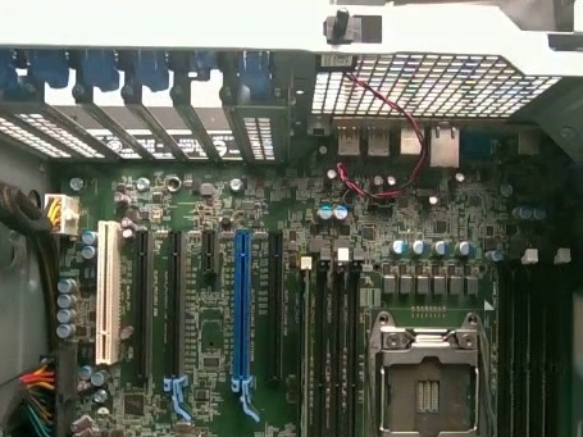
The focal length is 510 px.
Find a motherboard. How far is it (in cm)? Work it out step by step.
Location: (254, 312)
Opposite edges: (72, 344), (547, 336)
Size in pixels = √((547 - 72)² + (344 - 336)²) = 475 px
Real size ≈ 29.9 cm
Distance = focal length · real size / size in pixels = 510 · 29.9 / 475 = 32.1 cm
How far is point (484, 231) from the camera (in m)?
0.32
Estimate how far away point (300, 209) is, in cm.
31.9
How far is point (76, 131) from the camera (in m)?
0.25
